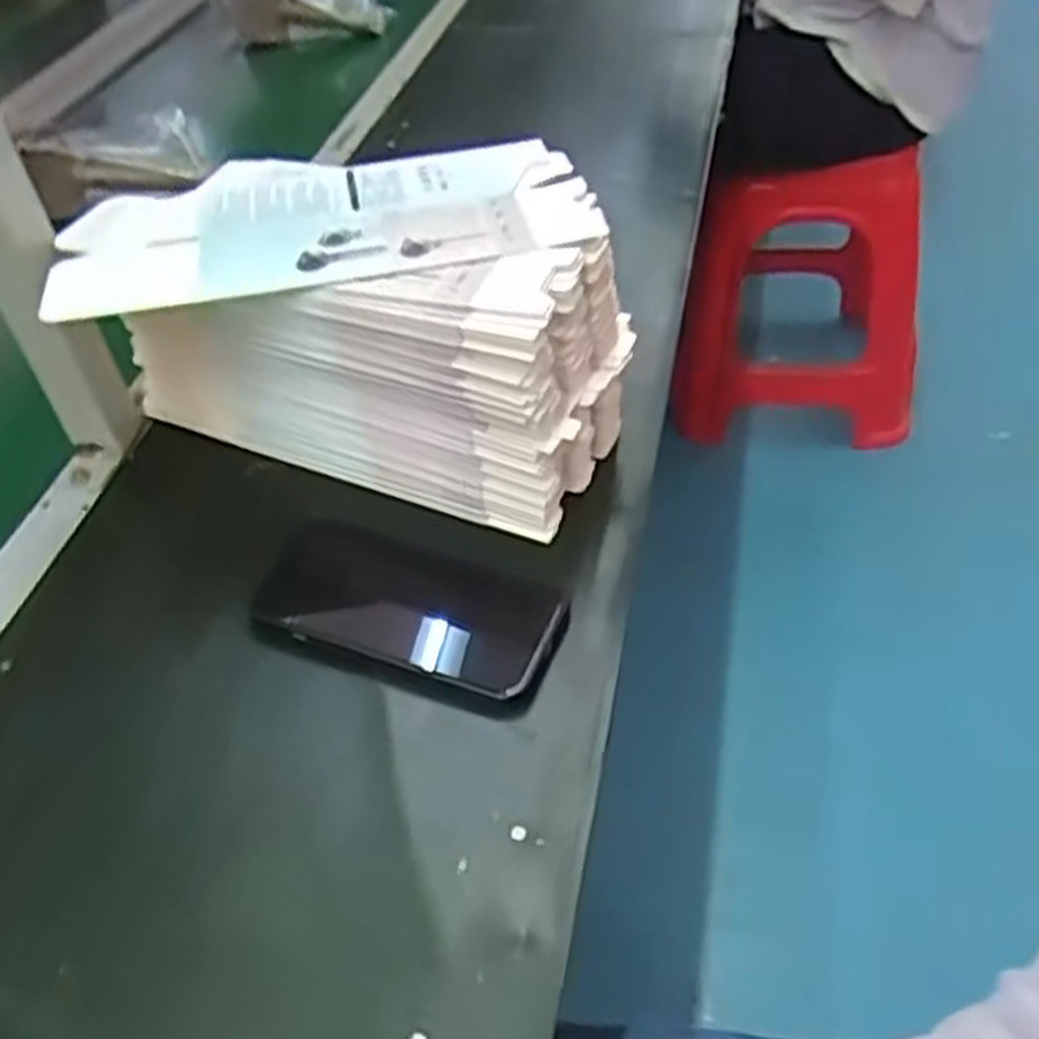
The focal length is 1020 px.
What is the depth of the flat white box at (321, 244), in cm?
52.7
